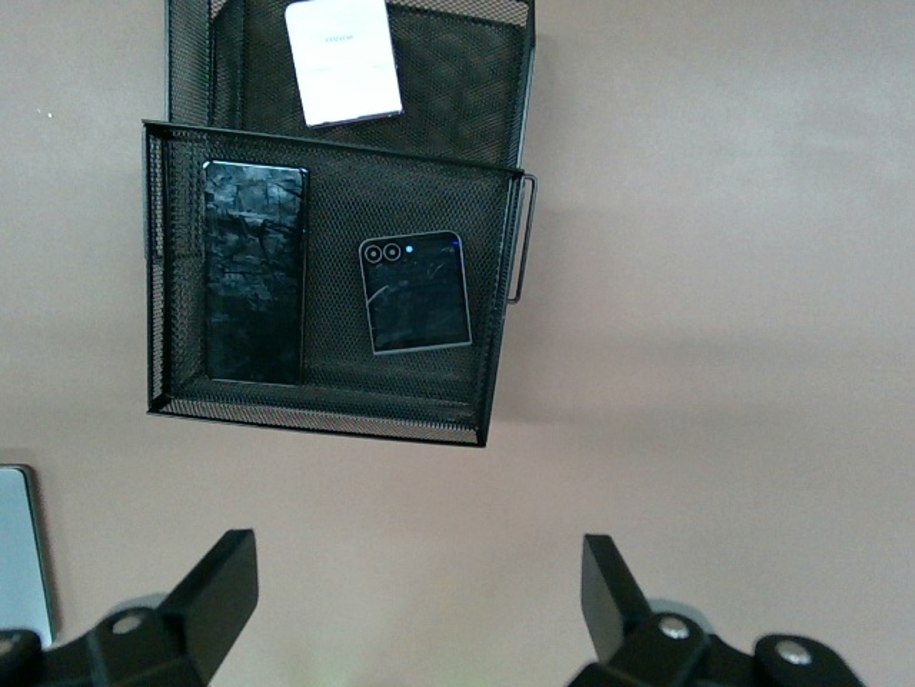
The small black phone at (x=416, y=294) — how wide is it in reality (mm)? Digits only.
70
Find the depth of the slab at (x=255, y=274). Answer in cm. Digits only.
39.6
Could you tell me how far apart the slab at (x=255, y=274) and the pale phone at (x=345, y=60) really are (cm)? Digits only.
18.8
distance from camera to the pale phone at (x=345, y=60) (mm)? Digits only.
437
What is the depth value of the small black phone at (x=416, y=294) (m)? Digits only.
0.387
